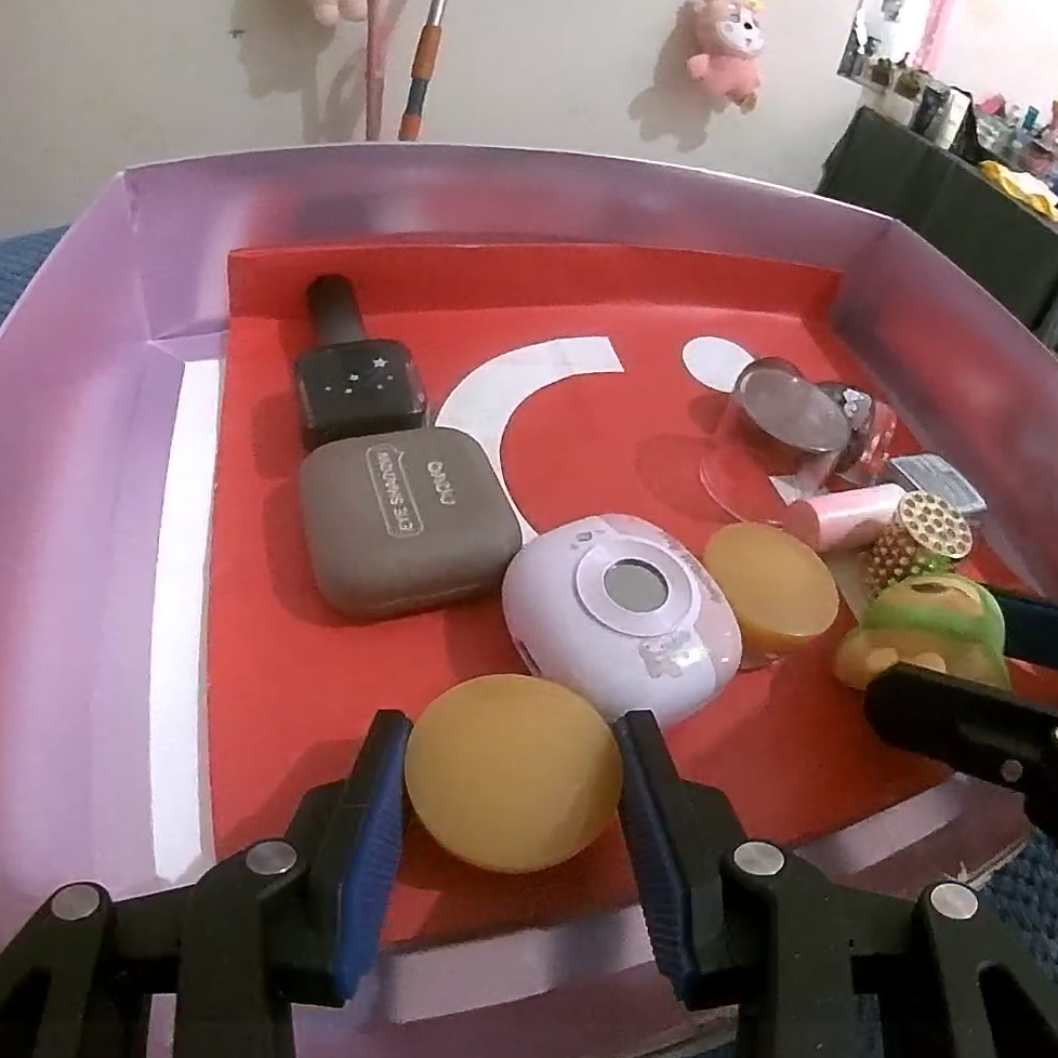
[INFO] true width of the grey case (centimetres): 4.7
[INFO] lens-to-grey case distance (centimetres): 14.8
